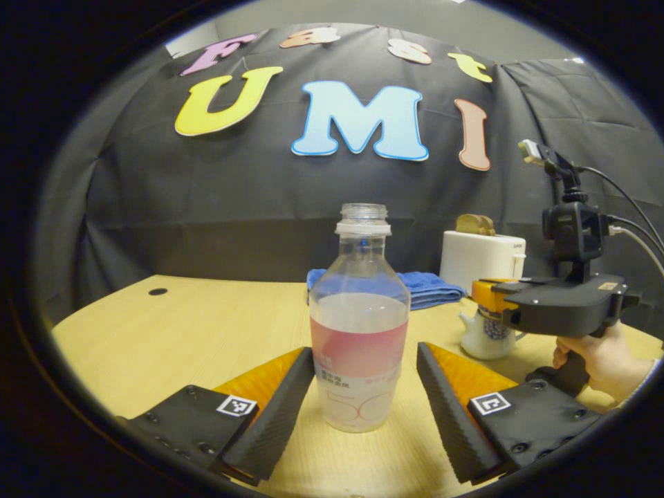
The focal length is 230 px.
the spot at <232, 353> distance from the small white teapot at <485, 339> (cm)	32.7
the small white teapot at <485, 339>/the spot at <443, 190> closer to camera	small white teapot at <485, 339>
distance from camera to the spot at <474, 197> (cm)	53.2
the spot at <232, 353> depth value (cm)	24.7
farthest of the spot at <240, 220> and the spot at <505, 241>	spot at <240, 220>
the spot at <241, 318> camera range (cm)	35.4
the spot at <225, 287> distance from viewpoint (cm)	51.2
